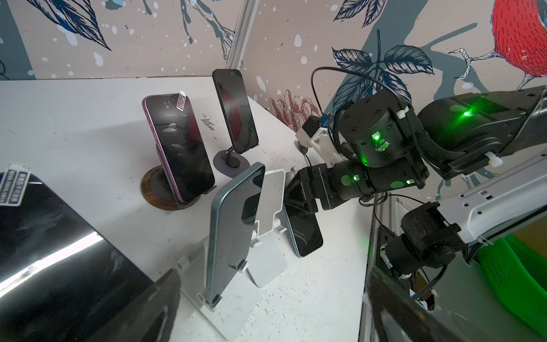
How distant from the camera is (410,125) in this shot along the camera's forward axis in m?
0.205

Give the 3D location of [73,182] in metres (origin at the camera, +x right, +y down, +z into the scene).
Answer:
(-0.279, 0.021, 0.270)

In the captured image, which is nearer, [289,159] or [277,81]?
[289,159]

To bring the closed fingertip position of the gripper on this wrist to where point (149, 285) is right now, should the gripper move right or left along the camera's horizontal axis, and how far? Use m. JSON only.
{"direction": "left", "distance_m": 0.110}

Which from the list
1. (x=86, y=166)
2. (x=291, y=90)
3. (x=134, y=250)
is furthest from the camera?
(x=291, y=90)

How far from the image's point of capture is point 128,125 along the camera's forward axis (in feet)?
1.265

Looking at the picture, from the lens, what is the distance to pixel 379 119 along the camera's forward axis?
0.199 metres

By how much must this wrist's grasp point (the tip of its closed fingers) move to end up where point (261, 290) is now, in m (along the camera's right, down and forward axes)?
(-0.014, 0.116, 0.184)

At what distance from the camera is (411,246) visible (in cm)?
37.4

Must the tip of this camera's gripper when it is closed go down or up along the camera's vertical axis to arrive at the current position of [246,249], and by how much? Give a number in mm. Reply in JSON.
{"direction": "down", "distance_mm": 50}

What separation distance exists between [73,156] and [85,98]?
6.33 inches

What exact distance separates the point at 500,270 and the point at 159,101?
0.909 m

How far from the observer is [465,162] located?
0.202m

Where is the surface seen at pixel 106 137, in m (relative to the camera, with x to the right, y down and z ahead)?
(-0.297, -0.048, 0.343)

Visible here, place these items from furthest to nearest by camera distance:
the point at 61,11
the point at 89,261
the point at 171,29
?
1. the point at 171,29
2. the point at 61,11
3. the point at 89,261

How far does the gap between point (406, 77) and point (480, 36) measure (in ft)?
0.508

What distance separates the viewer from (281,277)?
0.304 m

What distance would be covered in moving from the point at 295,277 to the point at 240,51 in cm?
77.6

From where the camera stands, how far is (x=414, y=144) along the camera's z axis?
218mm

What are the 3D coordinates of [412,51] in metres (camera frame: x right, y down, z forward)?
(0.381, -0.293, 0.523)

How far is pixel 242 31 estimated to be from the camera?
73.5cm

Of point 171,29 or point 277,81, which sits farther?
point 277,81

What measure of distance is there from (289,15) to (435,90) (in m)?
0.493

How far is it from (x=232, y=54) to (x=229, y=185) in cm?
78.4

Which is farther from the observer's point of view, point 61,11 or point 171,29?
point 171,29

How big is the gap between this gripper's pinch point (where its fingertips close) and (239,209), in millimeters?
86

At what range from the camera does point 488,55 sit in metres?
0.458
